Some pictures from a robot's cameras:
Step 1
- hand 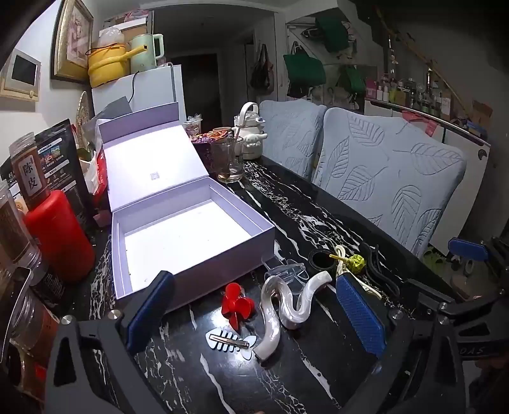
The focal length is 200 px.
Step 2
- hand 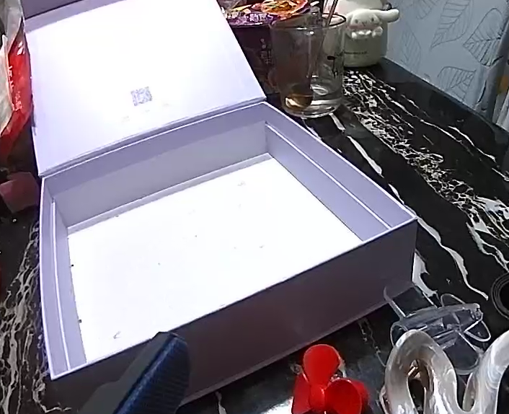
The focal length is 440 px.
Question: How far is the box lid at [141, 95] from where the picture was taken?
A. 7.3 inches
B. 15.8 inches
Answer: B

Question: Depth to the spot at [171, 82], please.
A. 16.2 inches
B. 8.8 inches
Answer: A

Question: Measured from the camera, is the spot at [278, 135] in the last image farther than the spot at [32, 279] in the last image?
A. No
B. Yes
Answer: B

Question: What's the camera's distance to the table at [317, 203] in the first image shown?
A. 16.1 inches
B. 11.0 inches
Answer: A

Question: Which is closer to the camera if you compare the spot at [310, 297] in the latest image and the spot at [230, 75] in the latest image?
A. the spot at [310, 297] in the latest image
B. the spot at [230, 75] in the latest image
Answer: A

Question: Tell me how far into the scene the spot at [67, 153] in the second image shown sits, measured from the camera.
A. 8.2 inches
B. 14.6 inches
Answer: B

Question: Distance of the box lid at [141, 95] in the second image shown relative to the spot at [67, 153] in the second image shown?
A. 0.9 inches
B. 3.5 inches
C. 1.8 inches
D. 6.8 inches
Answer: B

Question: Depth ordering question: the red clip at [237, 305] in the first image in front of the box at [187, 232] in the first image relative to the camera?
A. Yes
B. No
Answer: A

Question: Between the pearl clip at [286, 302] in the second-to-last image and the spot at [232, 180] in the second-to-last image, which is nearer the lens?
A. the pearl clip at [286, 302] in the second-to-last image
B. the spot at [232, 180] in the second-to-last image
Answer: A

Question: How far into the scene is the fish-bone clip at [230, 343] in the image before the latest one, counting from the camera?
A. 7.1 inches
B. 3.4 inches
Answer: A

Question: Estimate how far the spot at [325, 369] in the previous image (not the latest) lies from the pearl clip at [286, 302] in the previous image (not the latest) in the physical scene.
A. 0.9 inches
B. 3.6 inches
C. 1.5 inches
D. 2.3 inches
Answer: B

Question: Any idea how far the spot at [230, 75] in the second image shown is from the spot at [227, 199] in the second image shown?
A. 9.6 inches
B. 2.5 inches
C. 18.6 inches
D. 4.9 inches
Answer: D

